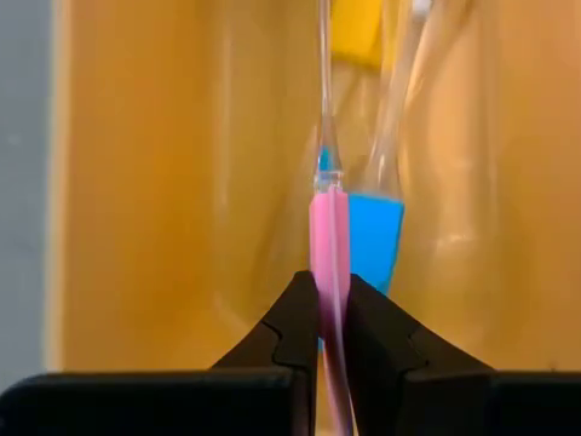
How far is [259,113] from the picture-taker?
171 mm

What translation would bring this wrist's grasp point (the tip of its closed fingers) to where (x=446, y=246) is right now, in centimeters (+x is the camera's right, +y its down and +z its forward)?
(5.2, -0.9, 4.8)

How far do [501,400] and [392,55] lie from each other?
6.07 inches

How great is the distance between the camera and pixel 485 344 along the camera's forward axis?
147 millimetres

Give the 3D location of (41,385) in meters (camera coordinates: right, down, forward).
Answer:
(-0.023, 0.015, 0.035)

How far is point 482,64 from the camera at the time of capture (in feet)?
0.523

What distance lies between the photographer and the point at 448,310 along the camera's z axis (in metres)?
0.152

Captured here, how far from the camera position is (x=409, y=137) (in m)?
0.162

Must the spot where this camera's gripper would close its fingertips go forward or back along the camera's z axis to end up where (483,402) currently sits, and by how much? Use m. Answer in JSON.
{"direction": "back", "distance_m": 0.072}

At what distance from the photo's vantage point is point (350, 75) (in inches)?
6.55

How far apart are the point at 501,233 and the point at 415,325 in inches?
3.97

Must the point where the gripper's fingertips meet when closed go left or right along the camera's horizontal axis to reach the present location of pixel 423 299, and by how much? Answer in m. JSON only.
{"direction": "right", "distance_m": 0.041}

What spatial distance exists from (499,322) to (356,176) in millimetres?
79

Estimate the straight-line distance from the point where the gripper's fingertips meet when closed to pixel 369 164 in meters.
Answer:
0.071

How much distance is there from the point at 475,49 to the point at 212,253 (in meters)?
0.138

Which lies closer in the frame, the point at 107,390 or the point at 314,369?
the point at 107,390

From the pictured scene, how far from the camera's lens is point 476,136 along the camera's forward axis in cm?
16.0

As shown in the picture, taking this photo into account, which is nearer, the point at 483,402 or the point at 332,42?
the point at 483,402

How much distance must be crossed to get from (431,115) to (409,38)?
0.033 metres

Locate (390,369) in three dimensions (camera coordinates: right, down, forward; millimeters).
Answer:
(16, 24, 62)

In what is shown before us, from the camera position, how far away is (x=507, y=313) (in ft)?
0.481

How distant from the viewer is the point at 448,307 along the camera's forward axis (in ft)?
0.501

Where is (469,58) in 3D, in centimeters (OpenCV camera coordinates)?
(7.4, -6.6, 16.2)

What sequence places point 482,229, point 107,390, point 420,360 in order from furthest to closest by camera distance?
point 482,229
point 420,360
point 107,390

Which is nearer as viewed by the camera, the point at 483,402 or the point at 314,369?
the point at 483,402

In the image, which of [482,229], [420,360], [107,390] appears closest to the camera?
[107,390]

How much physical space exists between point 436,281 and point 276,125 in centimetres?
9.3
